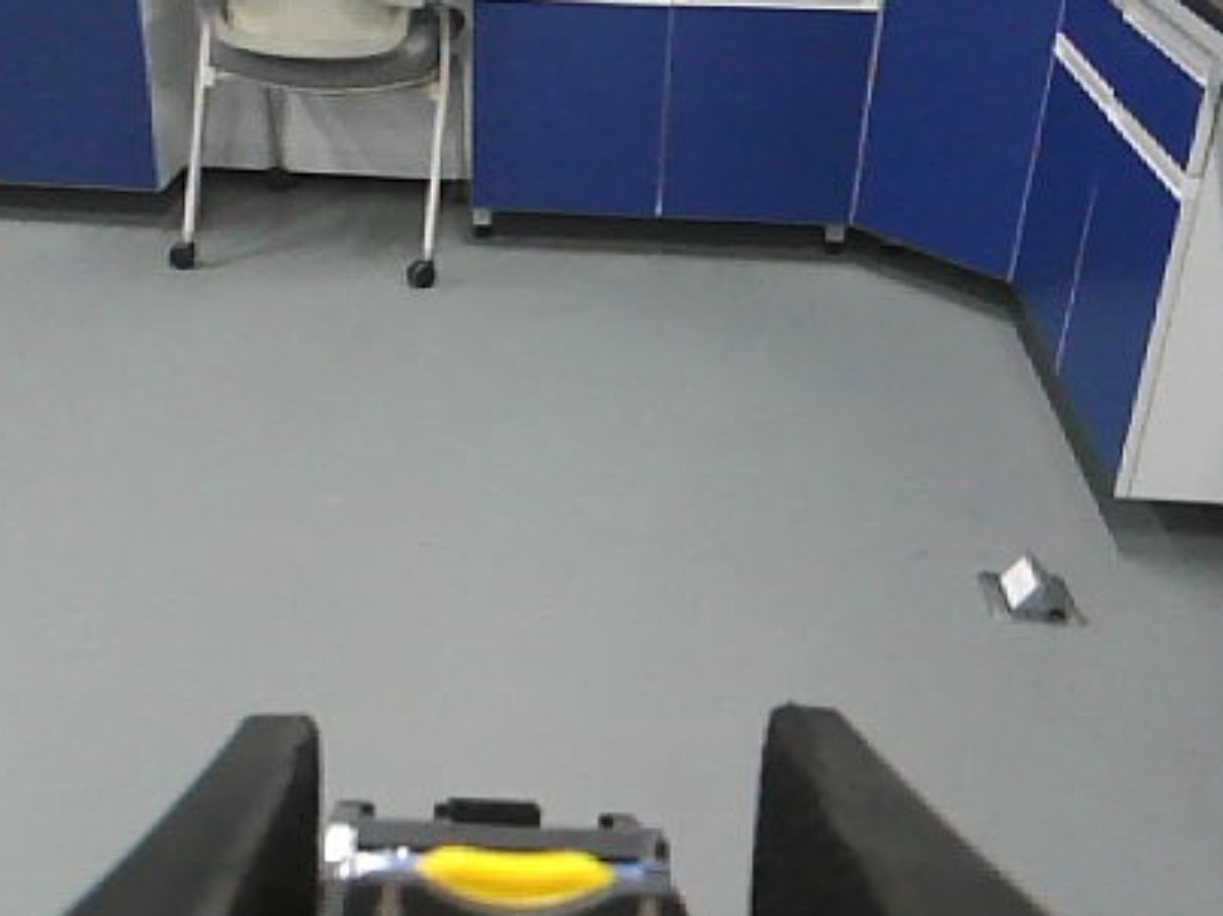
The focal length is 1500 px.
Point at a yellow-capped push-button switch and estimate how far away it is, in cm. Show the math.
Location: (496, 878)
Endpoints: (422, 875), (610, 881)
Size in pixels = √((610 - 422)² + (881 - 875)²) = 188 px
True size ≈ 1.4 cm
Depth = focal length × true size / size in pixels = 1500 × 1.4 / 188 = 11.2 cm
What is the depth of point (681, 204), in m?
3.089
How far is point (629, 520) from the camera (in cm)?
217.2
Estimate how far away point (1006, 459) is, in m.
2.362
